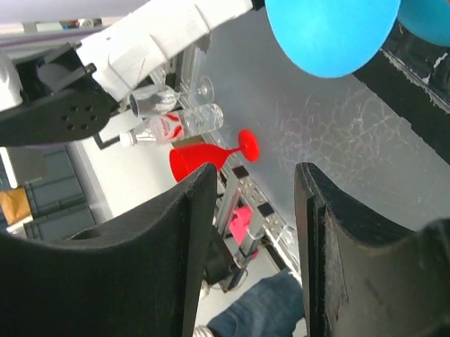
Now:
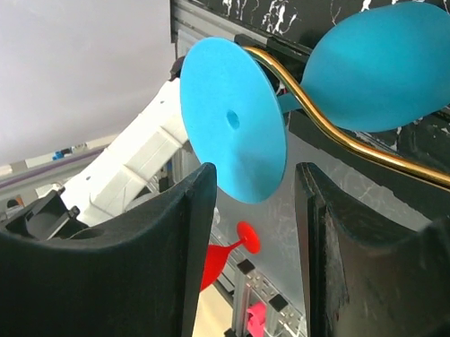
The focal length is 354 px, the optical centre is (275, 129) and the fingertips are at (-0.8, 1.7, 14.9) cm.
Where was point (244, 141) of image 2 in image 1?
[337, 12]
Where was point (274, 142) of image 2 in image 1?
[379, 12]
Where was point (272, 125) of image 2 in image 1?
out of view
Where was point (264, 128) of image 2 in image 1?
out of view
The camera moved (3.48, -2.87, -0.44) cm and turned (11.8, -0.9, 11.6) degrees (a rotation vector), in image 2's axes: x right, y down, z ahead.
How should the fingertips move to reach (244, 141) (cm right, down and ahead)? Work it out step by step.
In image 1: (337, 12)
Lens distortion: small
With the camera's turn undone = (337, 12) rotated by (-11.8, 0.9, -11.6) degrees = (323, 78)
Parallax in x = 323 - 244 = 79 px
Pixels from centre = 323 - 275 = 48 px
Depth = (focal length × move right - pixels from centre × move ahead) / parallax = (354 × 3.48 - 48 × (-0.44)) / 79 = (1231.92 - (-21.12)) / 79 = 1253.04 / 79 = 15.9 cm
Right of the camera = (x - centre x) × depth / focal length = (244 - 275) × 15.9 / 354 = -1.4 cm
Down from the camera = (y - centre y) × depth / focal length = (141 - 129) × 15.9 / 354 = 0.5 cm
From the fingertips = (right, down, depth) - fingertips = (-1.4, 0.5, 15.9) - (-0.8, 1.7, 14.9) = (-0.6, -1.2, 1.0) cm
Between the fingers? maybe
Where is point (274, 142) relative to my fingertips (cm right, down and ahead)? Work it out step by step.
In image 1: (379, 12)
Lens distortion: small
With the camera's turn undone = (379, 12) rotated by (-11.8, 0.9, -11.6) degrees = (362, 70)
Parallax in x = 362 - 274 = 88 px
Pixels from centre = 362 - 275 = 87 px
Depth = (focal length × move right - pixels from centre × move ahead) / parallax = (354 × 3.48 - 87 × (-0.44)) / 88 = (1231.92 - (-38.28)) / 88 = 1270.2 / 88 = 14.4 cm
Right of the camera = (x - centre x) × depth / focal length = (274 - 275) × 14.4 / 354 = 0.0 cm
Down from the camera = (y - centre y) × depth / focal length = (142 - 129) × 14.4 / 354 = 0.5 cm
From the fingertips = (right, down, depth) - fingertips = (0.0, 0.5, 14.4) - (-0.8, 1.7, 14.9) = (0.8, -1.2, -0.5) cm
Between the fingers? maybe
